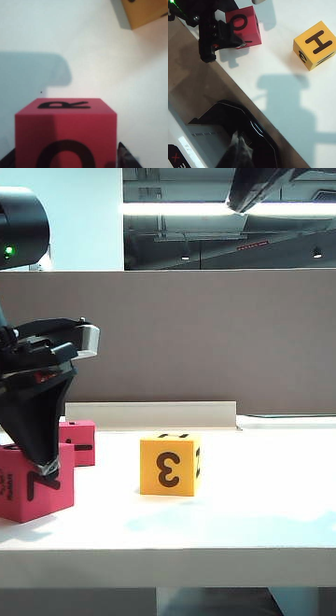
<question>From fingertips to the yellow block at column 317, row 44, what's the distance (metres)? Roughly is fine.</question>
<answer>0.21 m</answer>
